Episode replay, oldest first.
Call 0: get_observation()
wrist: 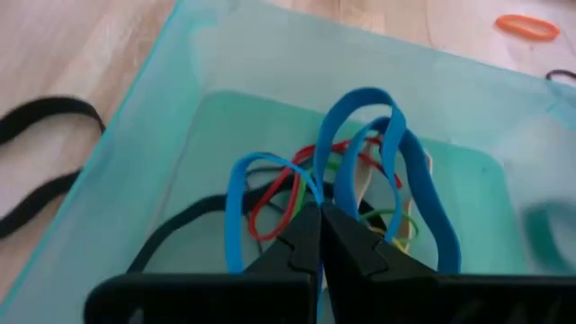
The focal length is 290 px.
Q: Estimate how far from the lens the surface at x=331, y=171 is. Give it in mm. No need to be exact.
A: 185 mm
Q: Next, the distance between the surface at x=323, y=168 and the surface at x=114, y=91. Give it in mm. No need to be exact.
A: 147 mm
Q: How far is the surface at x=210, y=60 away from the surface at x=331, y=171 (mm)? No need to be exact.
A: 106 mm
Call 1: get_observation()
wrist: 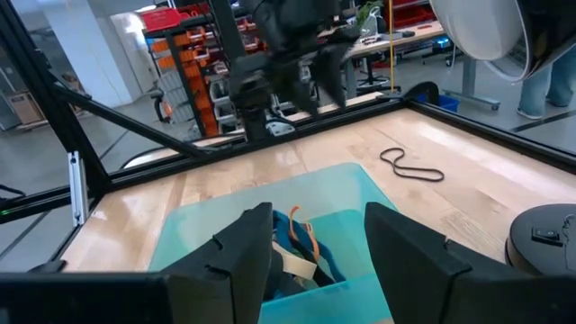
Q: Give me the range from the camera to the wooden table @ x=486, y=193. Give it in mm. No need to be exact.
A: 371 mm
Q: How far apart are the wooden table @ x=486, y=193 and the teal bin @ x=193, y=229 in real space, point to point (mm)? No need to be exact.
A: 376 mm
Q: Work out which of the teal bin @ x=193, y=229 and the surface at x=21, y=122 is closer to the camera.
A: the teal bin @ x=193, y=229
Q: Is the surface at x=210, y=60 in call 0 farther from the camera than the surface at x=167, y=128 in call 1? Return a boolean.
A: false
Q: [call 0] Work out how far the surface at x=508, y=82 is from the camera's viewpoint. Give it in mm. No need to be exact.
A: 178 mm
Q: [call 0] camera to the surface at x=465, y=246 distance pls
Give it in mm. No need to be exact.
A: 185 mm
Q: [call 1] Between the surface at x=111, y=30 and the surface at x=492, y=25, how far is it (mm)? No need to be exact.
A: 5864 mm
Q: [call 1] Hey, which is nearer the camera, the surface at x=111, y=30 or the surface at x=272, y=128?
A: the surface at x=272, y=128
